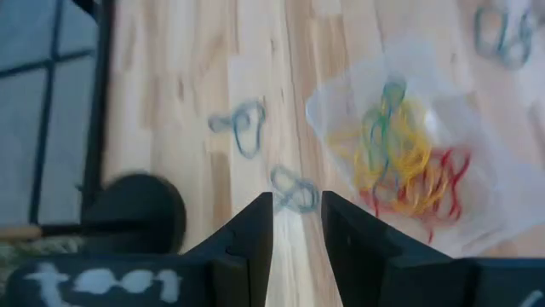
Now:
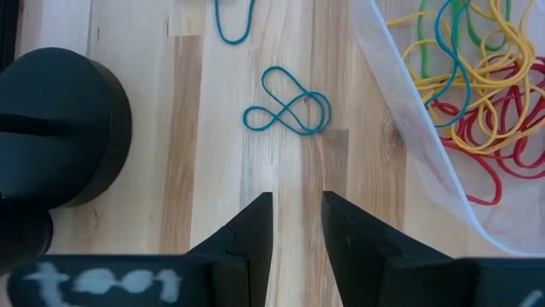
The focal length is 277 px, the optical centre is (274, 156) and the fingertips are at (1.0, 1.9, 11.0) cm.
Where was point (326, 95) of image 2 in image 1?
[313, 185]
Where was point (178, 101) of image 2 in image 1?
[217, 200]
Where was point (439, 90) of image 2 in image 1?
[380, 178]
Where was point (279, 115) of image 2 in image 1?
[285, 202]
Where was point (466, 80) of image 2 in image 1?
[395, 169]
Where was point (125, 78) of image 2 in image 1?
[180, 186]
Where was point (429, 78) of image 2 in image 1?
[374, 171]
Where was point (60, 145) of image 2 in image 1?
[136, 236]
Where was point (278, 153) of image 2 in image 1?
[288, 226]
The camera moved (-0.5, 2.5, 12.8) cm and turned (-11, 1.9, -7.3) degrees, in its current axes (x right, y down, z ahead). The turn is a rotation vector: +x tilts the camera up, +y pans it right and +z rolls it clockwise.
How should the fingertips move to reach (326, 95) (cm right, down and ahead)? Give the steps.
Same point in image 1: (313, 185)
Lens distortion: small
Without the rotation = (313, 185) rotated by (11, -1.9, 7.3) degrees = (303, 136)
Disparity in y = 136 − 95 = 41 px
Pixels from centre = 136 − 156 = -20 px
Depth = (focal length × move down − pixels from centre × move ahead) ÷ disparity = (277 × 2.5 − (-20) × 12.8) ÷ 41 = (692.5 − (-256)) ÷ 41 = 948.5 ÷ 41 = 23.1 cm
Right of the camera = (x − centre x) × depth ÷ focal length = (326 − 274) × 23.1 ÷ 277 = 4.3 cm
Down from the camera = (y − centre y) × depth ÷ focal length = (95 − 156) × 23.1 ÷ 277 = -5.1 cm
Offset = (right, down, depth) − fingertips = (4.3, -5.1, 23.1) − (1.0, 1.9, 11.0) = (3.3, -7.0, 12.1) cm
Between the fingers? no
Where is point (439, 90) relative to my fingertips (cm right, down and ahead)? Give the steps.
Same point in image 1: (380, 178)
Lens distortion: small
Without the rotation = (380, 178) rotated by (11, -1.9, 7.3) degrees = (369, 137)
Disparity in x = 369 − 439 = -70 px
Pixels from centre = 369 − 274 = 95 px
Depth = (focal length × move right − pixels from centre × move ahead) ÷ disparity = (277 × (-0.5) − 95 × 12.8) ÷ (-70) = (-138.5 − 1216) ÷ (-70) = -1354.5 ÷ (-70) = 19.4 cm
Right of the camera = (x − centre x) × depth ÷ focal length = (439 − 274) × 19.4 ÷ 277 = 11.6 cm
Down from the camera = (y − centre y) × depth ÷ focal length = (90 − 156) × 19.4 ÷ 277 = -4.6 cm
Offset = (right, down, depth) − fingertips = (11.6, -4.6, 19.4) − (1.0, 1.9, 11.0) = (10.6, -6.5, 8.4) cm
Between the fingers? no
